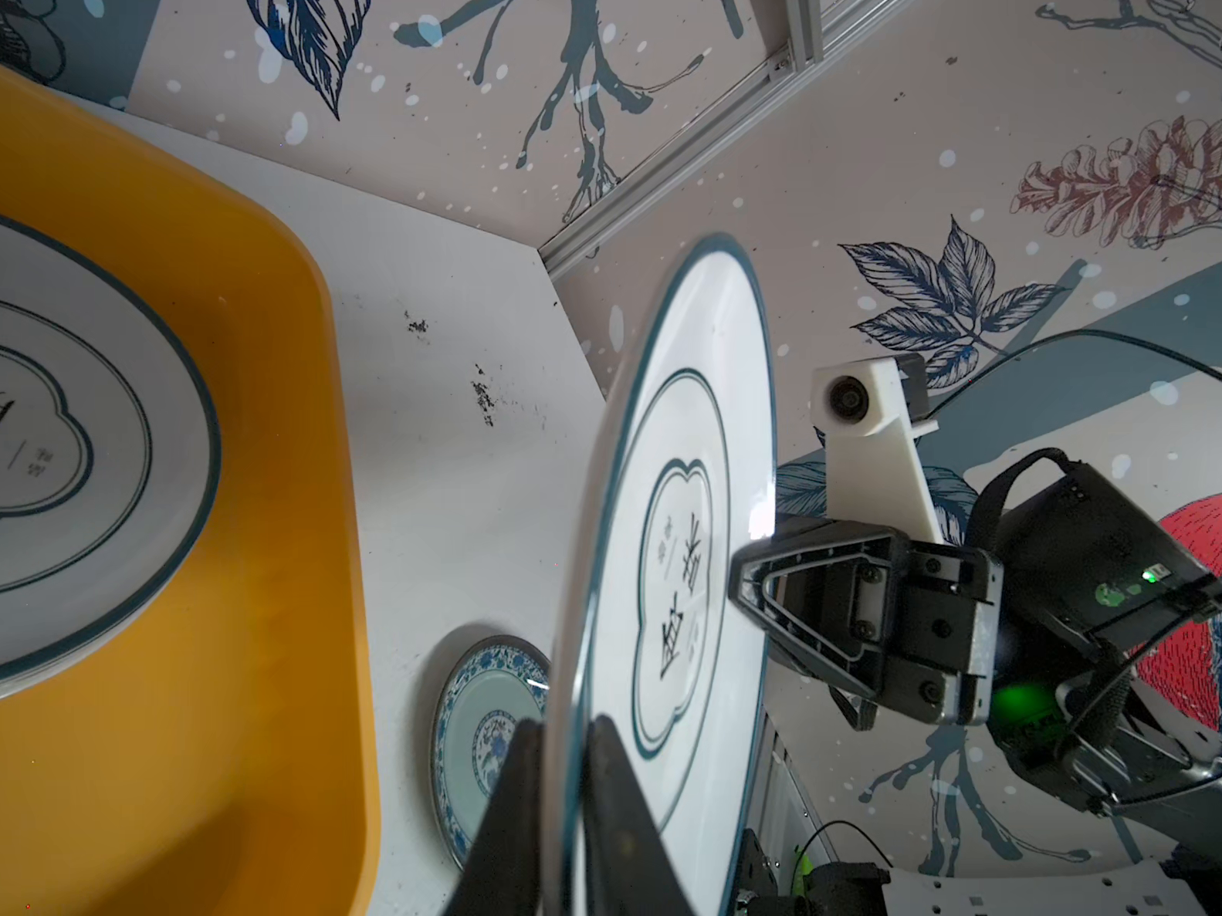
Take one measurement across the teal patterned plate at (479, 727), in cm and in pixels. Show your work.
Real span ≈ 12.7 cm
Edge pixels: (435, 811), (523, 640)
Span in the image = √((523 − 435)² + (811 − 640)²) = 192 px
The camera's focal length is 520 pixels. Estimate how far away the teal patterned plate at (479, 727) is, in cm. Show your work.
Depth = focal length × real span / span in the image = 520 × 12.7 / 192 = 34.4 cm
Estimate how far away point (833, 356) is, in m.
0.672
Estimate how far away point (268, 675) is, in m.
0.263
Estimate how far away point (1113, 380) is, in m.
0.544
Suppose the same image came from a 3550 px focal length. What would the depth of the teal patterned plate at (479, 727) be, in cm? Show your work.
Depth = focal length × real span / span in the image = 3550 × 12.7 / 192 = 234.8 cm
